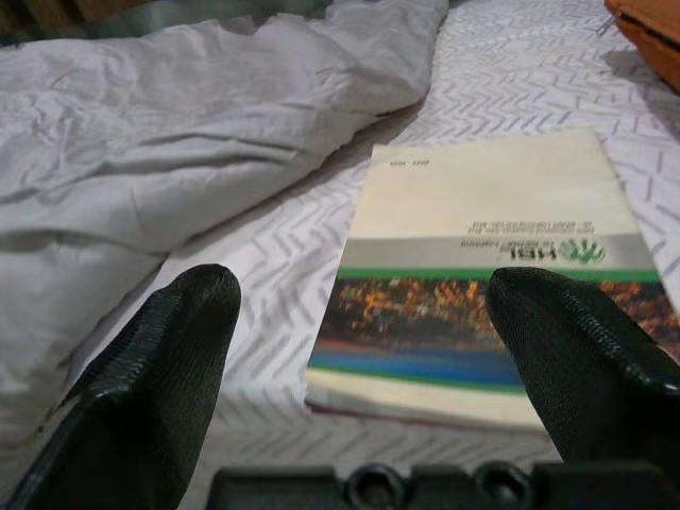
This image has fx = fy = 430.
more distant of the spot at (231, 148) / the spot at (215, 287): spot at (231, 148)
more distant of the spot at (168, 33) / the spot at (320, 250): spot at (168, 33)
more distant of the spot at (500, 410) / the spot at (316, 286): spot at (316, 286)
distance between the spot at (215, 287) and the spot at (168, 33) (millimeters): 1155
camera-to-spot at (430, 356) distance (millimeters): 249
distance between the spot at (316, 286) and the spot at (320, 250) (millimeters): 38
